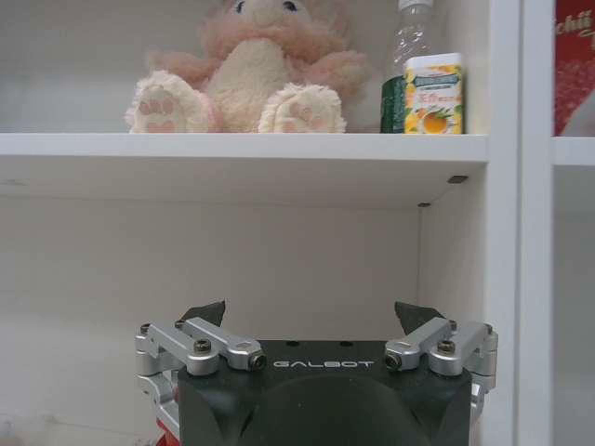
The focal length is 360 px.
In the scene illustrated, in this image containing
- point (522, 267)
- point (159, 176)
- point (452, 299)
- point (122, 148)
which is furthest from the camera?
point (159, 176)

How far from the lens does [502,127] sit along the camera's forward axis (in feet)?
0.751

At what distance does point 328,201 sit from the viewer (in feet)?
1.394

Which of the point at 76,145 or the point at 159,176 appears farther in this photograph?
the point at 159,176

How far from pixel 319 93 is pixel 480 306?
0.195m

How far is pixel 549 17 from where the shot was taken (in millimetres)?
230

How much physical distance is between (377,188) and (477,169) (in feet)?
0.331

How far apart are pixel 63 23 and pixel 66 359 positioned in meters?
0.521

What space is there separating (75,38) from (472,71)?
593 millimetres

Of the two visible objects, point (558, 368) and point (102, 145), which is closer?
point (102, 145)

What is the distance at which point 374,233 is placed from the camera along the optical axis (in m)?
0.470

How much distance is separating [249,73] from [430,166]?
228 millimetres

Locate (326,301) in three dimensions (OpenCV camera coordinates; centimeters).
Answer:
(4.3, 9.8, 47.3)

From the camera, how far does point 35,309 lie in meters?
0.540

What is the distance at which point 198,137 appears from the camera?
0.261 metres

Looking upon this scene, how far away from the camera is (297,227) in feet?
1.596

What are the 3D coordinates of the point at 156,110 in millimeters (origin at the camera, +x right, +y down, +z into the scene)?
(-113, -96, 300)

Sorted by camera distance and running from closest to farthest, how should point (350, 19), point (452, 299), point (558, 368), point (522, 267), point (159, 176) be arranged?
point (522, 267) < point (452, 299) < point (159, 176) < point (558, 368) < point (350, 19)

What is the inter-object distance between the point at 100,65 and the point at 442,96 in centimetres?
52.0

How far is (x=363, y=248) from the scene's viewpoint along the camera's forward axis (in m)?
0.471

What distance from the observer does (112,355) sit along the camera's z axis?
20.22 inches

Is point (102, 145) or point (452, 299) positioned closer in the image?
point (102, 145)

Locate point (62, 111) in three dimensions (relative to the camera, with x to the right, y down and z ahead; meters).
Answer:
(-0.360, -0.178, 0.563)
